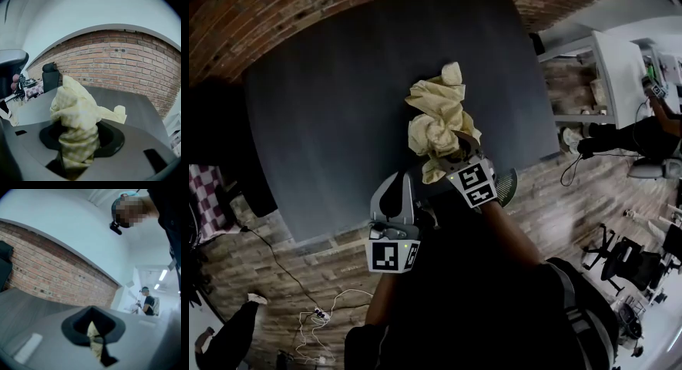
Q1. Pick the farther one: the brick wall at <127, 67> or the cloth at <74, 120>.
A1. The brick wall.

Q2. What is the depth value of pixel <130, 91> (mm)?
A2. 560 mm.

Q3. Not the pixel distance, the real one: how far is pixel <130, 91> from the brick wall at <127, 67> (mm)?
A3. 263 mm.

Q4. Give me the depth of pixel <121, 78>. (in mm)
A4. 551 mm.

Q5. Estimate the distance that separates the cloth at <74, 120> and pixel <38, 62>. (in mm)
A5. 1914 mm.

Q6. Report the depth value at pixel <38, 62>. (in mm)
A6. 989 mm.

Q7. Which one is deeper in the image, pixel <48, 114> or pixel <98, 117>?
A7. Pixel <48, 114>.

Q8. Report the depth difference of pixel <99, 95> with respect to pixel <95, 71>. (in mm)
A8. -106 mm.

